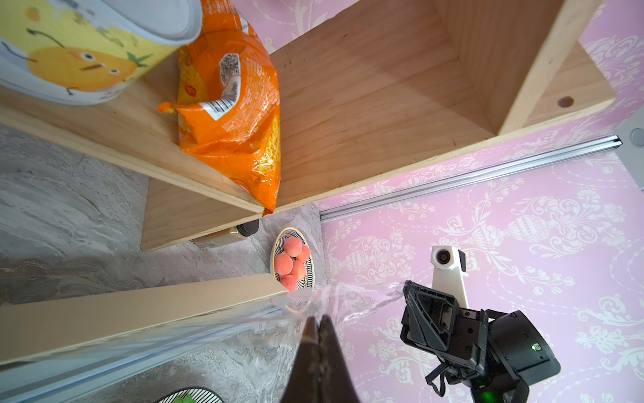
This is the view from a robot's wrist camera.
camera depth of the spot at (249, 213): 24 centimetres.
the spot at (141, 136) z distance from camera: 13 centimetres.
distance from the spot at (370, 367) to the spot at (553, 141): 87 centimetres.
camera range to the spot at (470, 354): 26 centimetres.
